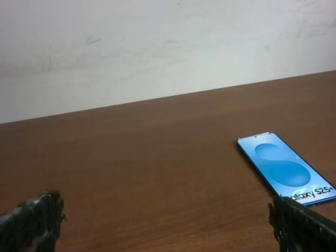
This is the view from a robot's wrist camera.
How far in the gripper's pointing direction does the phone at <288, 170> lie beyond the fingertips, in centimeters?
20.2
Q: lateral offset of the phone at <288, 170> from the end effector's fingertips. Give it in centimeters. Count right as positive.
17.3
